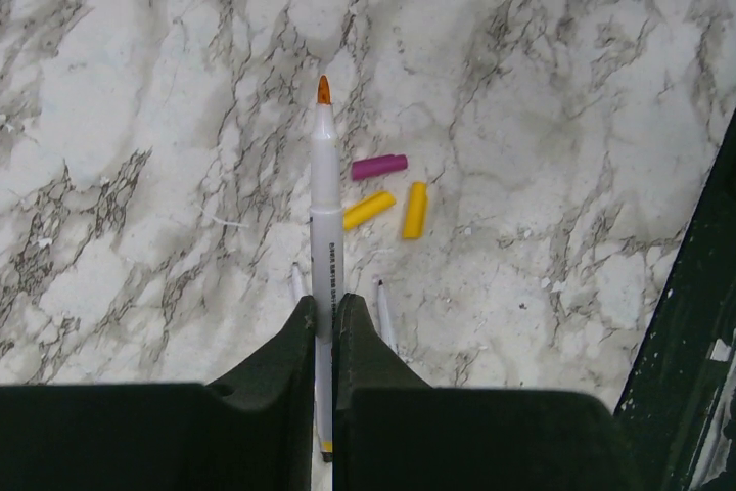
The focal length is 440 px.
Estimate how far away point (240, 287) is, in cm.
30.0
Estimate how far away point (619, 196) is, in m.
0.339
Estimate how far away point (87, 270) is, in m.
0.292
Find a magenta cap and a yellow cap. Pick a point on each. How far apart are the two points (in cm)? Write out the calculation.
Magenta cap: pixel (379, 167), depth ≈ 31.4 cm
Yellow cap: pixel (368, 210), depth ≈ 30.8 cm
Difference in the image plane ≈ 3.2 cm
Depth difference = 31.4 - 30.8 = 0.6 cm
Straight-line distance = sqrt(difference in the image plane^2 + depth difference^2) = sqrt(3.2^2 + 0.6^2) = 3.3 cm
